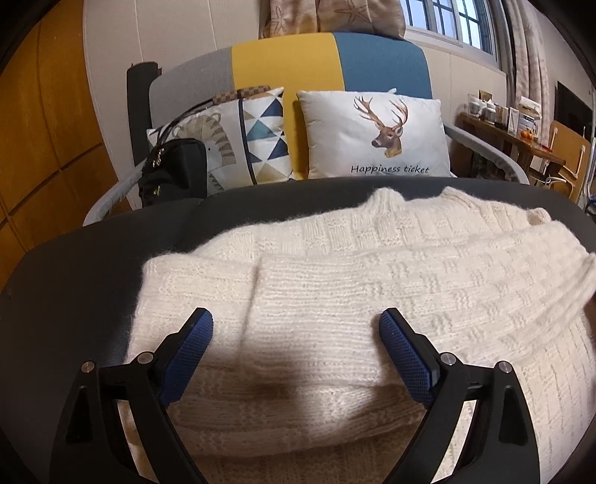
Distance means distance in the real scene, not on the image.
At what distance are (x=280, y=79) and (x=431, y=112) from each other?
53.3cm

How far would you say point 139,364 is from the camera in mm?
63

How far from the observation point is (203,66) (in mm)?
603

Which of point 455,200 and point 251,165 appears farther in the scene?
point 251,165

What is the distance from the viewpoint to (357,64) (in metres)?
0.60

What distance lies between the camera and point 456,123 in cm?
91.0

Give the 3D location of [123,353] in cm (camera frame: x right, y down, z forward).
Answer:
(-14.5, 8.9, 13.9)

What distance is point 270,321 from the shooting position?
4.71 inches

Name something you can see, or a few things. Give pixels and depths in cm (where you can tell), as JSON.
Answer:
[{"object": "deer cushion", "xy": [376, 138], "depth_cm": 60.0}, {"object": "black bag", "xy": [175, 171], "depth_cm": 55.9}, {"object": "dark round table", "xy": [75, 283]}, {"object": "cream knit sweater", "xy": [373, 283], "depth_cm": 13.8}, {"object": "patterned cushion", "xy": [257, 138], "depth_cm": 61.8}]

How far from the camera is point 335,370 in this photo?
0.10 metres

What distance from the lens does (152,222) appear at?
11.43 inches

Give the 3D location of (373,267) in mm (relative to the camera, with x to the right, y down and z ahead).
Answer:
(53, 13, 148)

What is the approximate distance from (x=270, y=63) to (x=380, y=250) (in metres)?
0.79

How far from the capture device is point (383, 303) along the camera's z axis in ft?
0.41

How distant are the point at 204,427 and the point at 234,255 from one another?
11.8 centimetres

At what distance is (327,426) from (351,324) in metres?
0.06

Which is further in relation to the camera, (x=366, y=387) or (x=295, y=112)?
(x=295, y=112)

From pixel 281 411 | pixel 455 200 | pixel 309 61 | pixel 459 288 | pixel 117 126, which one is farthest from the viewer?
pixel 117 126
